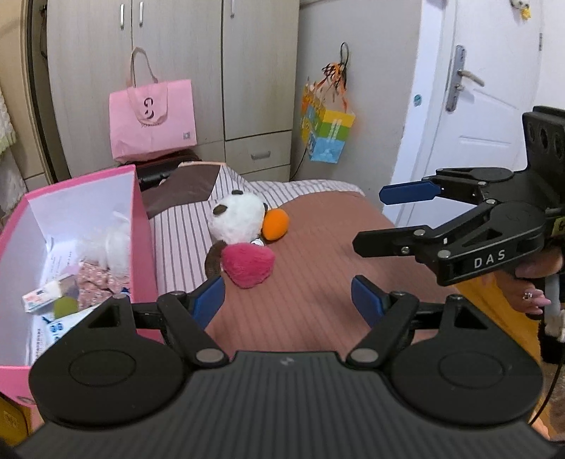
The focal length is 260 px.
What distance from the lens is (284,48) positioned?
0.971 m

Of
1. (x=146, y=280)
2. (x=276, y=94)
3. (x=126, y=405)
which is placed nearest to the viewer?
(x=126, y=405)

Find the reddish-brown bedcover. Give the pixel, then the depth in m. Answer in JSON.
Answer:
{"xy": [317, 268], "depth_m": 0.345}

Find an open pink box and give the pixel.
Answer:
(142, 233)

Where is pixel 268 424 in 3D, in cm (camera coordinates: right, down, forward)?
(-0.3, 3.9, 3.9)

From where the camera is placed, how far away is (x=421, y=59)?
20.76 inches

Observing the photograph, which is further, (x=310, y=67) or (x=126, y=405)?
(x=310, y=67)

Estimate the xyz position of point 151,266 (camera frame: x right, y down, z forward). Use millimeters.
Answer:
(-163, 60, 290)

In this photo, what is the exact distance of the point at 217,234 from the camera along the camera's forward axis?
33.3cm

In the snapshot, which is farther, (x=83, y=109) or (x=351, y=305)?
(x=83, y=109)

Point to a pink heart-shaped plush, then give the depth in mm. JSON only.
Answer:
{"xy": [248, 264], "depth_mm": 299}

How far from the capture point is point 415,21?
47.7 centimetres

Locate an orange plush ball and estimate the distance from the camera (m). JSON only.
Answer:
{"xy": [277, 222], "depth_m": 0.369}

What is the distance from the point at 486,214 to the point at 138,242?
0.956 ft

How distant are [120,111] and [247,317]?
0.842 metres

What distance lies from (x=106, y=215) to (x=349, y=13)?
0.928 meters

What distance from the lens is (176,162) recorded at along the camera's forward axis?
0.857 meters

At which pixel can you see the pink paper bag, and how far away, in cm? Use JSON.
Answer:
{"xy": [152, 120], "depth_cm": 78.0}

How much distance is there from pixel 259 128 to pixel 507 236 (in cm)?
114.7

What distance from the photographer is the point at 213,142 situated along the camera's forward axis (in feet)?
3.521

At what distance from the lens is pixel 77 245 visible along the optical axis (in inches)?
9.79

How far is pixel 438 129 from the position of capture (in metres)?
0.684
